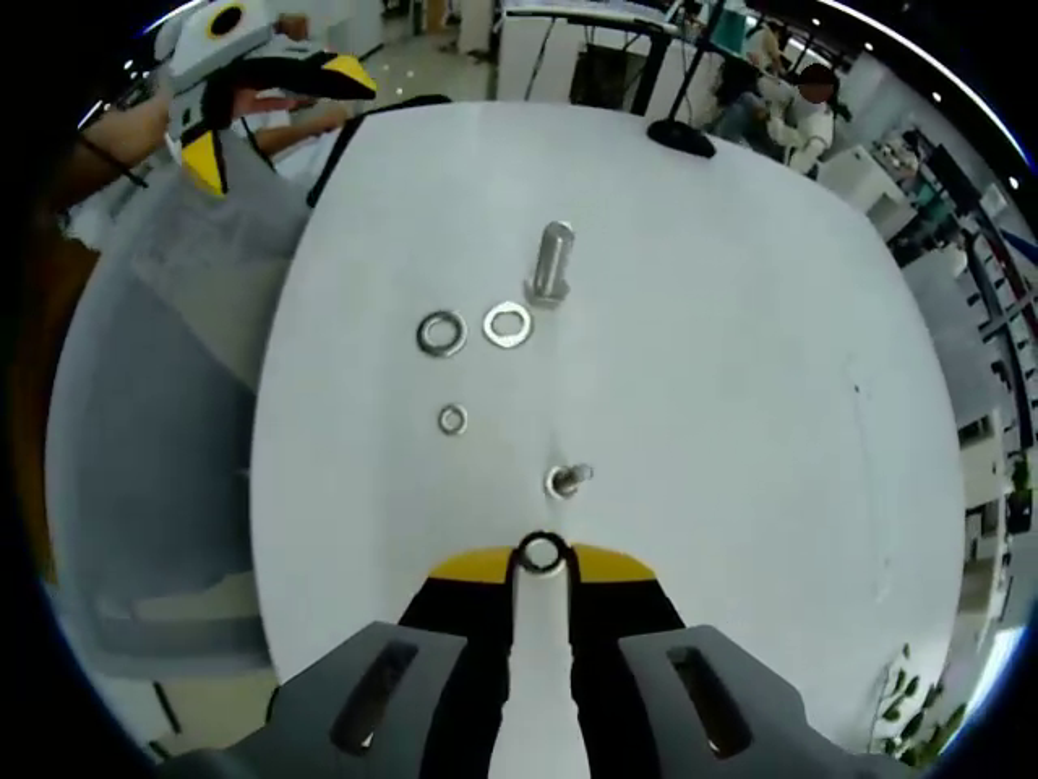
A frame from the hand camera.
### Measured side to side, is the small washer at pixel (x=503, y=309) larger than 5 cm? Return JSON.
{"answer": false}

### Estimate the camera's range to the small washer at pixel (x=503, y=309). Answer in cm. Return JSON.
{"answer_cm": 24.1}

